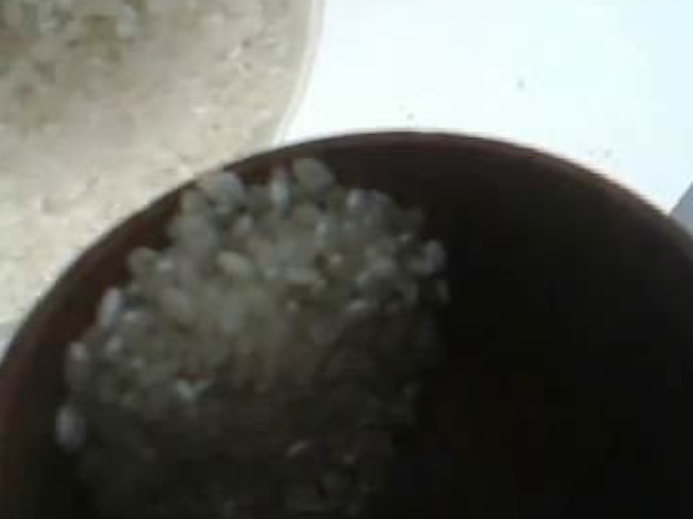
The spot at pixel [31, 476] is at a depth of 92 millimetres.
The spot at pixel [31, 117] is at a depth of 158 millimetres.
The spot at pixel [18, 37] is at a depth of 148 millimetres.
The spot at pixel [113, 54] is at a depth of 158 millimetres.
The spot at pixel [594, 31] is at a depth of 335 millimetres.
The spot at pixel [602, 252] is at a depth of 108 millimetres.
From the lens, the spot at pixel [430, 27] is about 284 millimetres away.
